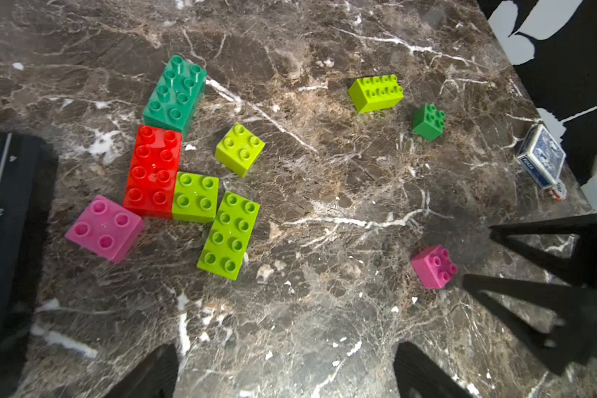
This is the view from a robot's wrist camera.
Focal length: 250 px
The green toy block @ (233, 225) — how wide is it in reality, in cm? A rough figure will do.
3
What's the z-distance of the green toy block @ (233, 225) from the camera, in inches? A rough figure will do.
8
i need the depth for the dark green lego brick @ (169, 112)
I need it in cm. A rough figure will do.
20
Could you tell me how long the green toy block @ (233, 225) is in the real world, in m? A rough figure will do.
0.06
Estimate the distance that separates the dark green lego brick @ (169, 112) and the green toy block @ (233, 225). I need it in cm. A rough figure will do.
10
